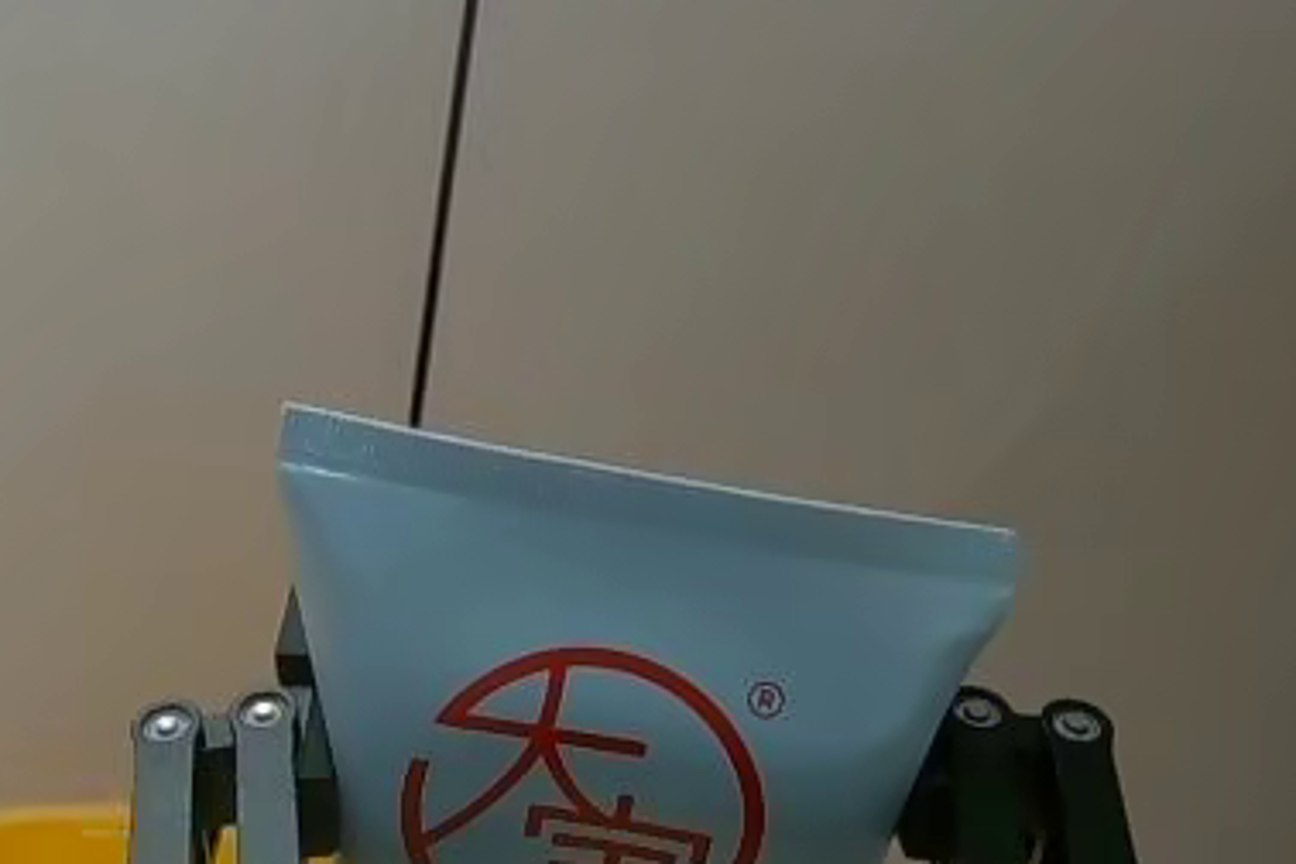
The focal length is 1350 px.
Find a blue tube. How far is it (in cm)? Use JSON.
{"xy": [594, 670], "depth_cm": 14.3}
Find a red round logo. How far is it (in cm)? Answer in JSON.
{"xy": [608, 841], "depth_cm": 14.6}
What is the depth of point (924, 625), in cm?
14.1
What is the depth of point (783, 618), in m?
0.141
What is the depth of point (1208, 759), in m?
0.524
